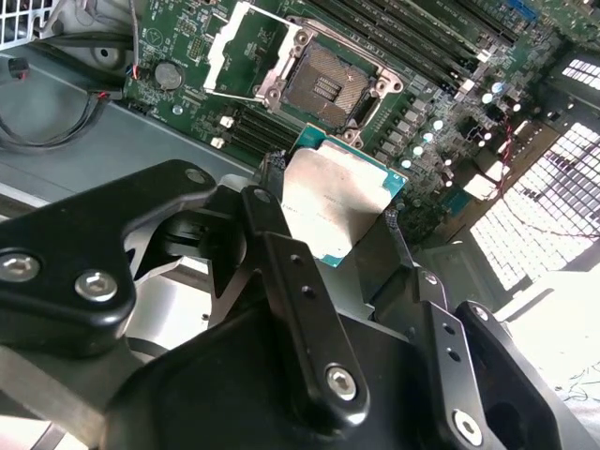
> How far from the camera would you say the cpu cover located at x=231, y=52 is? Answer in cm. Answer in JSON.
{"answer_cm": 27.9}
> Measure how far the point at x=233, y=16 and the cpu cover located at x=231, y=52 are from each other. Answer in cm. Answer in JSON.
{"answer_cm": 6.1}
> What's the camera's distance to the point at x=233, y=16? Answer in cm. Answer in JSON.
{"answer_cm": 22.0}
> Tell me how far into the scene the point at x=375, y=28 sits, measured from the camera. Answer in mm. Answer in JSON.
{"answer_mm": 265}
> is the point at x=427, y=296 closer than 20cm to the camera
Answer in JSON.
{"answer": true}
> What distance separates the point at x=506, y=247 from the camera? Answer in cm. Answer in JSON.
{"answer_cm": 27.9}
